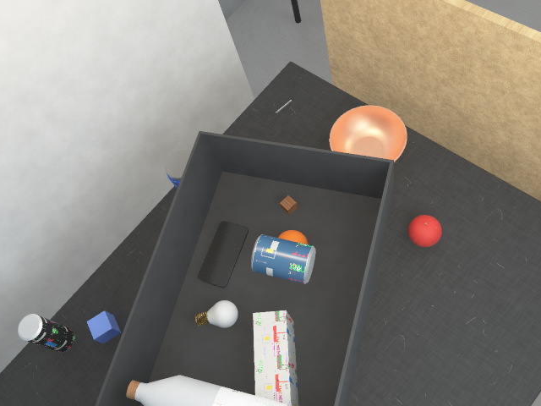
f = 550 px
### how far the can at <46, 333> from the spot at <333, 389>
57.2 centimetres

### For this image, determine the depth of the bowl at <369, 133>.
125.3 centimetres

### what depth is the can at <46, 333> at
108.2 centimetres

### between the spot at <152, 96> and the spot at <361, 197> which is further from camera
the spot at <152, 96>

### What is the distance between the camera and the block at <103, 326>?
113.6 centimetres

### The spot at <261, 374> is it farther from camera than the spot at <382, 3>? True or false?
false

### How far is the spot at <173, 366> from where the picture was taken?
111.5 centimetres

